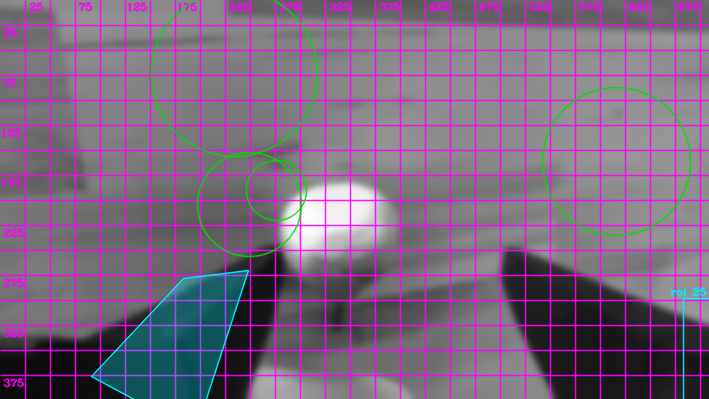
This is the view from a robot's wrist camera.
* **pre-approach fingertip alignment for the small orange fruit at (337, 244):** 15 mm left; 17 mm up.
